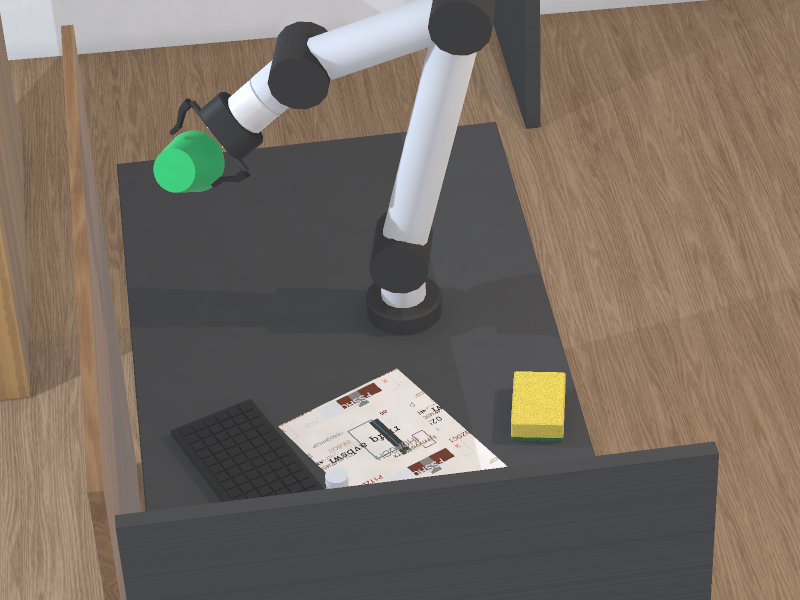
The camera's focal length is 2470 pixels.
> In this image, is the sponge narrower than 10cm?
Yes.
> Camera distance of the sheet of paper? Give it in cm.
Approximately 353cm.
